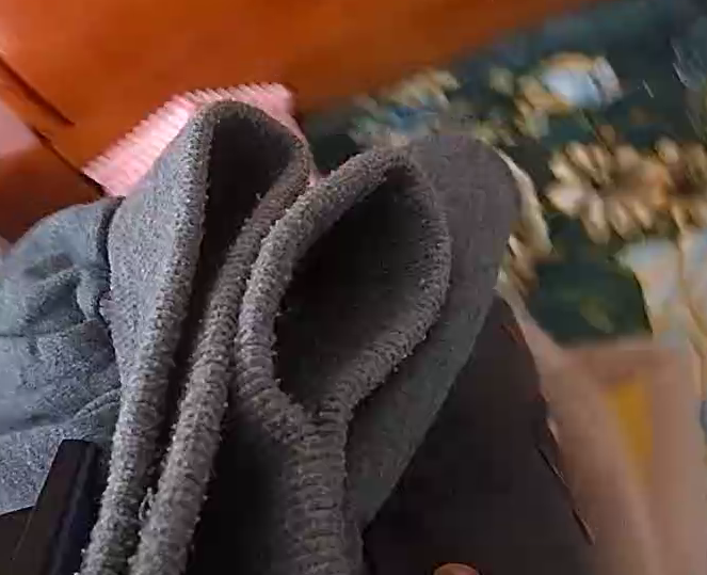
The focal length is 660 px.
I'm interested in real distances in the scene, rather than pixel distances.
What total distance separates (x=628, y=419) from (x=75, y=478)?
0.640ft

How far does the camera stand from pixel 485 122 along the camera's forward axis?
0.544 m

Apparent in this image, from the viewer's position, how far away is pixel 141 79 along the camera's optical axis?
56.3 centimetres

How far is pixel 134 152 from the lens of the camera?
59.7cm

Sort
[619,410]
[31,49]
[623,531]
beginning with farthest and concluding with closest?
1. [31,49]
2. [619,410]
3. [623,531]

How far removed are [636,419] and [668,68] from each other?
1.299 feet

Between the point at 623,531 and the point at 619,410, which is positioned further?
the point at 619,410

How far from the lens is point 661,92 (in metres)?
0.489

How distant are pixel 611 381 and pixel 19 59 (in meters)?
0.540

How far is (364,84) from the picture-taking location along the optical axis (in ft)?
2.006

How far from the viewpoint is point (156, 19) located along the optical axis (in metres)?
0.519

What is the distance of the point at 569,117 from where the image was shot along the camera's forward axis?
0.512 meters

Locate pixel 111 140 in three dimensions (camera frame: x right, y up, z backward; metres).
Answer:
(-0.236, 0.148, -0.607)

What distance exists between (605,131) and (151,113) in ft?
1.349

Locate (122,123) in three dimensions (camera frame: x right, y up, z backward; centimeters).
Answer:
(-22.0, 16.2, -59.5)

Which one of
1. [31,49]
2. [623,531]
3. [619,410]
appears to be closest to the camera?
[623,531]

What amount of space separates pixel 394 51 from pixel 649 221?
0.284 metres

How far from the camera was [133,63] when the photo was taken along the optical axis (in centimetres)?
54.8

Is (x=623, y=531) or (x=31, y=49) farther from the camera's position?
(x=31, y=49)

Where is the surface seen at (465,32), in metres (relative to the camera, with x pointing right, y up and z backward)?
(0.114, 0.235, -0.581)

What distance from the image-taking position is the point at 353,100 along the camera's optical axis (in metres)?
0.619

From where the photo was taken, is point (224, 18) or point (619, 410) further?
point (224, 18)

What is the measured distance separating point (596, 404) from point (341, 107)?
46.2cm
